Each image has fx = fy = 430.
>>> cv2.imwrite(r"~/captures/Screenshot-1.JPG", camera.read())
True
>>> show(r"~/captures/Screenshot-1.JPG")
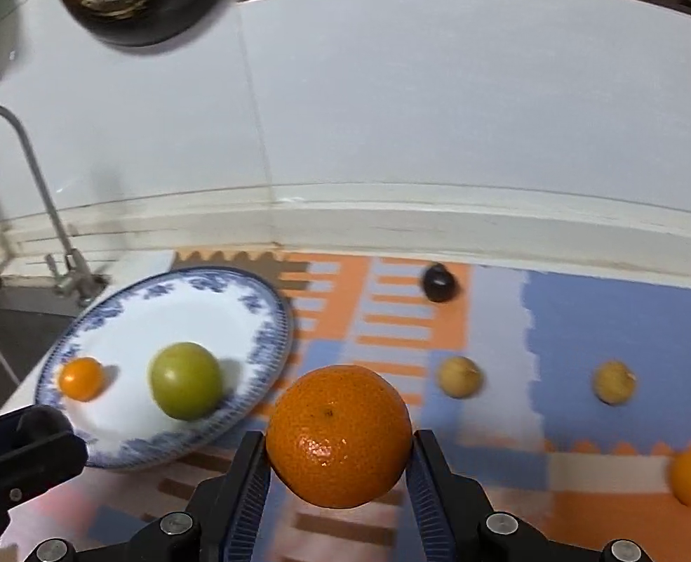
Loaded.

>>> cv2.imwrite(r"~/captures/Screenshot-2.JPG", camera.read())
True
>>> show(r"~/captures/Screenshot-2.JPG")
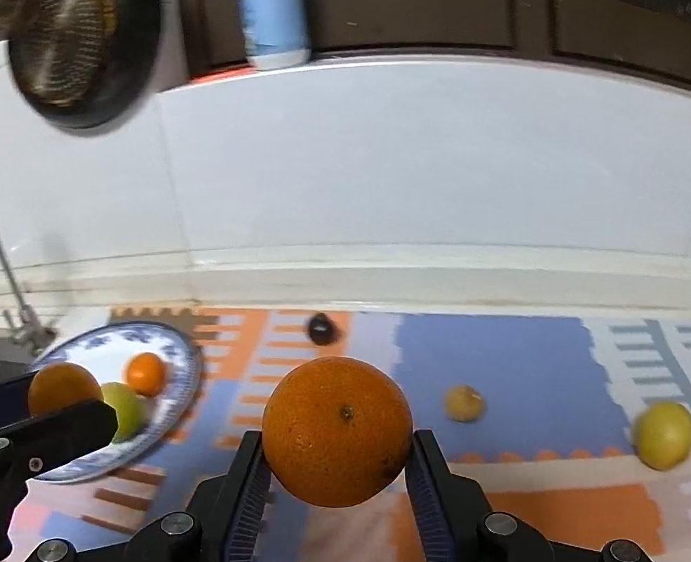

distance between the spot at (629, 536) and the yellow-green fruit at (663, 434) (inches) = 2.9
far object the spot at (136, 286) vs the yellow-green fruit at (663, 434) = spot at (136, 286)
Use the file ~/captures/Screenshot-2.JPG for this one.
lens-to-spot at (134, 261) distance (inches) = 19.3
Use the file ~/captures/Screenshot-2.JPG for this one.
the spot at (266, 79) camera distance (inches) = 14.7
